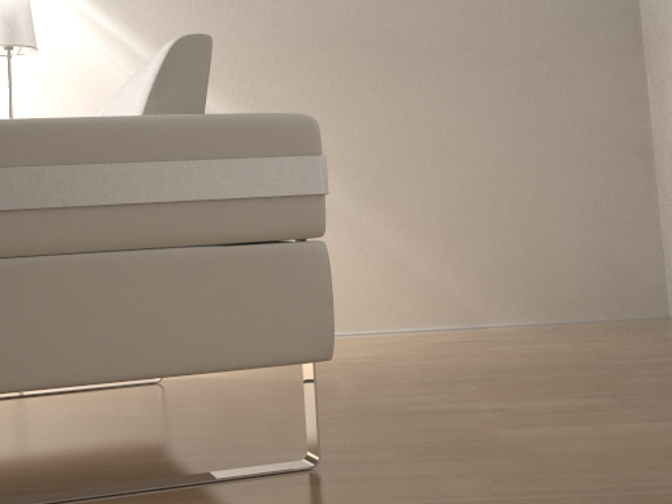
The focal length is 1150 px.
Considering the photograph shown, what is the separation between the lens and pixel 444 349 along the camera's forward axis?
3720 mm

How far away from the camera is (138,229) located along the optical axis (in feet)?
5.63

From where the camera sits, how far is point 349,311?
450 centimetres

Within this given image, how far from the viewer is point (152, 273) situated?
5.65 feet

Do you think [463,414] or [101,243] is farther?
[463,414]

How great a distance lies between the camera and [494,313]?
175 inches

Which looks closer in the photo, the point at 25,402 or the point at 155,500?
the point at 155,500

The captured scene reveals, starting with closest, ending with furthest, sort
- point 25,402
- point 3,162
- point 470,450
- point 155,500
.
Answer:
point 3,162, point 155,500, point 470,450, point 25,402

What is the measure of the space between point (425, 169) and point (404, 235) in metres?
0.27

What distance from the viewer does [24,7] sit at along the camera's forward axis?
3.99m

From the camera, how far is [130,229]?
1.71 meters

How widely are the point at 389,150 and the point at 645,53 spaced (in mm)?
1046

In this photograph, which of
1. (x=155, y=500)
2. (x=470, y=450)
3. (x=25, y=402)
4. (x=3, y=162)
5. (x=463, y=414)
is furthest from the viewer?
(x=25, y=402)

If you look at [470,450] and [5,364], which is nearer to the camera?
[5,364]

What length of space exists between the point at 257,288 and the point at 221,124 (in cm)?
26

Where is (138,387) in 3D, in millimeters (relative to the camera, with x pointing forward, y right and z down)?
(3223, -543, 367)

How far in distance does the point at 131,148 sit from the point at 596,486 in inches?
32.7

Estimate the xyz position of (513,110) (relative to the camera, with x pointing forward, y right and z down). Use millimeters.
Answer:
(4414, 687, -545)

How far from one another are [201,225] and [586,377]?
55.7 inches

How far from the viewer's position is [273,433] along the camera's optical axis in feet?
7.62

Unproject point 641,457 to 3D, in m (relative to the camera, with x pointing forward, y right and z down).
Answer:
(1.88, 0.48, 0.32)

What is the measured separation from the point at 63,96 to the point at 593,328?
2.25 metres

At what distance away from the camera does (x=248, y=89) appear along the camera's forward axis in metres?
4.52
